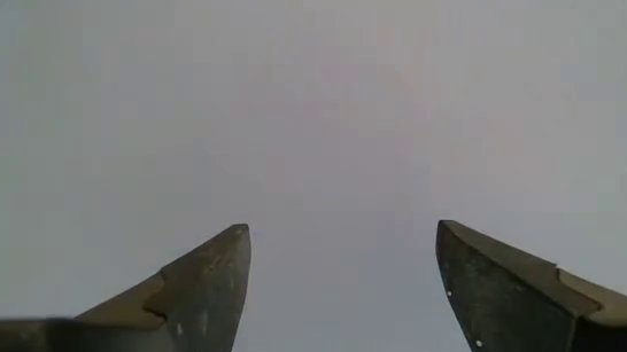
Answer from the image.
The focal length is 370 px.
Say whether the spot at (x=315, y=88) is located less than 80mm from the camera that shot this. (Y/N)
N
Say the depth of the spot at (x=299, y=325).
179mm
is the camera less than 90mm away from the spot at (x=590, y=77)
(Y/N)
N
